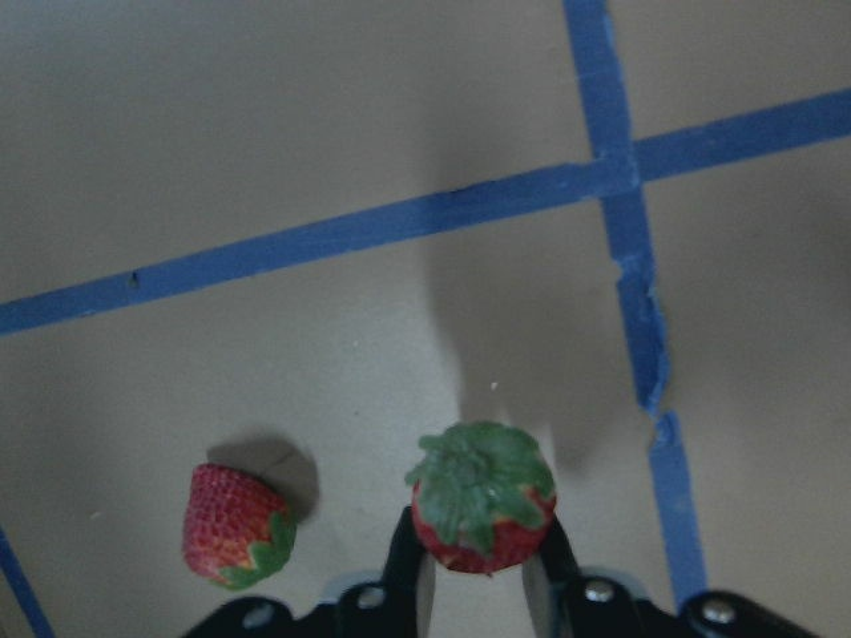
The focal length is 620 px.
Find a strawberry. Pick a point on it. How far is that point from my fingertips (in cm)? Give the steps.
Where the fingertips would meet: pixel (474, 543), depth ≈ 16.0 cm
Strawberry: pixel (482, 500), depth ≈ 13.3 cm
Forward = object depth - fingertip depth = 13.3 - 16.0 = -2.7 cm
Right of the fingertips ≈ 0.0 cm
Down from the fingertips ≈ -1.9 cm
Distance = sqrt(forward^2 + right^2 + down^2) = sqrt((-2.7)^2 + 0.0^2 + (-1.9)^2) = 3.3 cm
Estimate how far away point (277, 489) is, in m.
0.193
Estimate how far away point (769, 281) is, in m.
0.145
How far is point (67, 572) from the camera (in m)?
0.225
